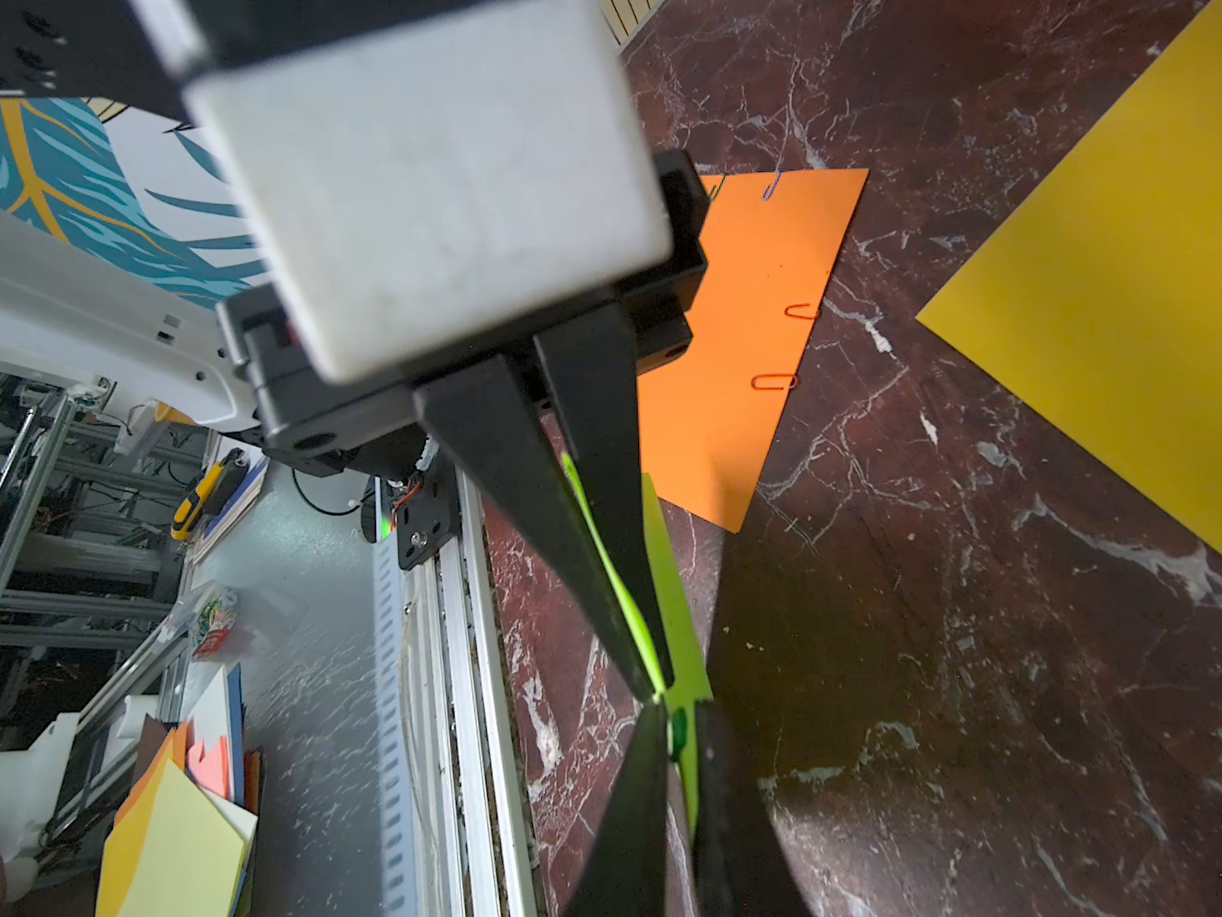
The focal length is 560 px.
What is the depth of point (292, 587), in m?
0.582
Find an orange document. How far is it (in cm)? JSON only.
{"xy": [776, 216], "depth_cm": 35.6}
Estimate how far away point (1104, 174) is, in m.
0.250
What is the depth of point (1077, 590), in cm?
21.2
